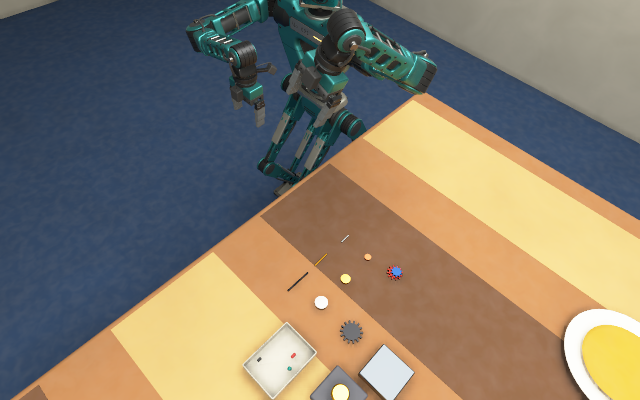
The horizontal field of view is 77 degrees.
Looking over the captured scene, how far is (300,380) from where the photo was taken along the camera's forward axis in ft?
3.20

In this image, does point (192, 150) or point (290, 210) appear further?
point (192, 150)

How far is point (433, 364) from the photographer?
3.346 feet

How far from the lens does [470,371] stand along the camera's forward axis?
101.6 cm

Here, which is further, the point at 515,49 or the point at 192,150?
the point at 515,49

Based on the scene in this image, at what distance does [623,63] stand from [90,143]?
328.5cm

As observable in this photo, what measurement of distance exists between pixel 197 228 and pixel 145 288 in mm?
380

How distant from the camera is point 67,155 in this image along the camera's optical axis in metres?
2.29

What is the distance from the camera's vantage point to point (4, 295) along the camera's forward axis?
1798mm

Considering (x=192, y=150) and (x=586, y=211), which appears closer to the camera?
(x=586, y=211)

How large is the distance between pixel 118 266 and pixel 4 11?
2.47 m

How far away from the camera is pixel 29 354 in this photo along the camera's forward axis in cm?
166.2

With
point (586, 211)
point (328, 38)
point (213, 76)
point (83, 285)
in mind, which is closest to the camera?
point (328, 38)

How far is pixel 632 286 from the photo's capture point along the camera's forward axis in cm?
119.1

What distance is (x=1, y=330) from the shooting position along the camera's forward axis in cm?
170.9

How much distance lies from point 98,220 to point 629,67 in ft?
10.58

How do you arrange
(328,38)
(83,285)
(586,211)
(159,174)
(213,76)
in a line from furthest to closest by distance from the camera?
(213,76), (159,174), (83,285), (586,211), (328,38)

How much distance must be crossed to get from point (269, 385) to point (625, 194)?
2482 millimetres

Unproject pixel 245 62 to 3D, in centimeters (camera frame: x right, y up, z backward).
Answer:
(-19.8, 36.5, -106.2)

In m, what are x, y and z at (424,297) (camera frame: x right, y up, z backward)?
(0.294, -0.274, -1.125)

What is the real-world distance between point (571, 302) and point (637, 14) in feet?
6.92

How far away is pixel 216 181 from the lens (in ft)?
7.40

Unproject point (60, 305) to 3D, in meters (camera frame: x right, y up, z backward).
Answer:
(-1.160, -0.471, -1.789)
